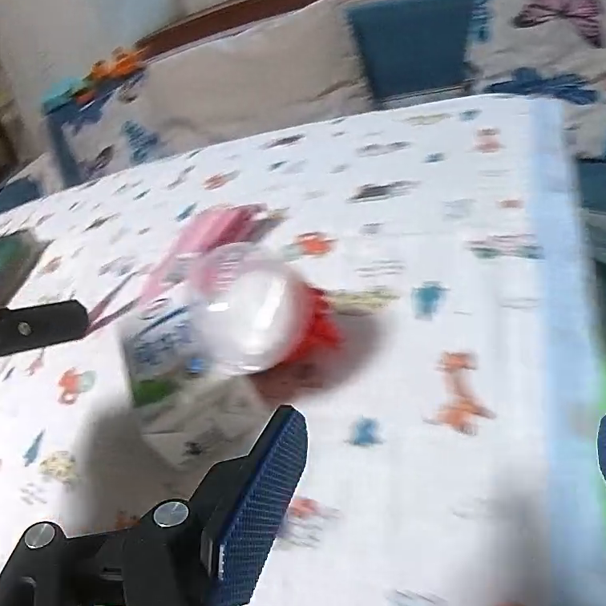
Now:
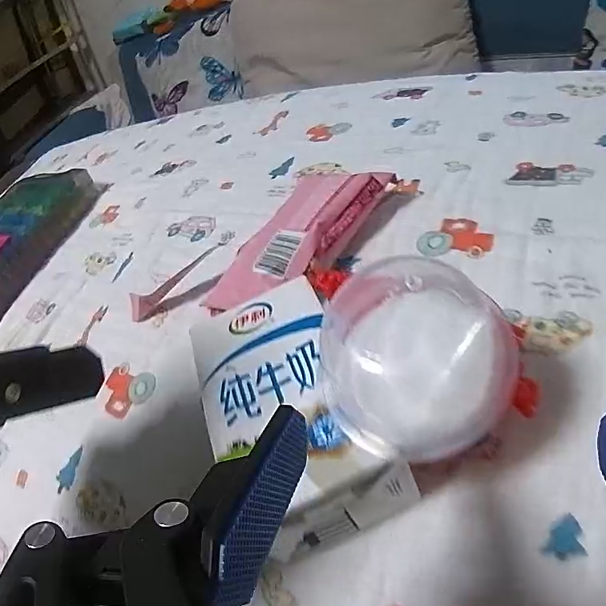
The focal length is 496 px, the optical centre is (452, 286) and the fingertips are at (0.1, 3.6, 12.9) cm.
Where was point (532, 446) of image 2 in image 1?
[345, 376]
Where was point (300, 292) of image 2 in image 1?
[188, 288]
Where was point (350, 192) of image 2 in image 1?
[229, 221]
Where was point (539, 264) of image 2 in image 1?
[364, 256]
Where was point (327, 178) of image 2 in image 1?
[215, 214]
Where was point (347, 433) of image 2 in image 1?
[208, 364]
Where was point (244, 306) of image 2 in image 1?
[151, 303]
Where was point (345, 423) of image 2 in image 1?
[206, 359]
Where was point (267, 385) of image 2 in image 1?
[164, 346]
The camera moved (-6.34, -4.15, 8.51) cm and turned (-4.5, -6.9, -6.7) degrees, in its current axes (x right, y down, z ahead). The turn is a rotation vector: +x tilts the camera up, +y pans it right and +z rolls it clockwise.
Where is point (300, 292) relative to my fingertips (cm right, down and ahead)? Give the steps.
Match in image 1: (188, 288)
Lens distortion: significant, but it mostly cancels in the depth
Corrected for the turn = (188, 288) rotated by (4.5, 6.9, 6.7) degrees = (263, 224)
Parallax in y = 224 - 292 = -68 px
Pixels from centre = 224 - 286 = -62 px
Depth = (focal length * move down - pixels from centre * move ahead) / parallax = (496 * (-4.15) - (-62) * 8.51) / (-68) = (-2058.4 - (-527.62)) / (-68) = -1530.78 / (-68) = 22.5 cm
Right of the camera ~ -7.1 cm
Down from the camera ~ 0.3 cm
From the fingertips = (right, down, depth) - fingertips = (-7.1, 0.3, 22.5) - (0.1, 3.6, 12.9) = (-7.2, -3.3, 9.6) cm
Between the fingers? no
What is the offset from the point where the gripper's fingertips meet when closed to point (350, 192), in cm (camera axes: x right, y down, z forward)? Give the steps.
Match in image 1: (229, 221)
Lens distortion: too large to triangulate
Depth by eye ~ 28.9 cm
Right of the camera ~ -6.1 cm
Down from the camera ~ -5.6 cm
From the fingertips = (right, down, depth) - fingertips = (-6.1, -5.6, 28.9) - (0.1, 3.6, 12.9) = (-6.2, -9.2, 16.0) cm
Between the fingers? no
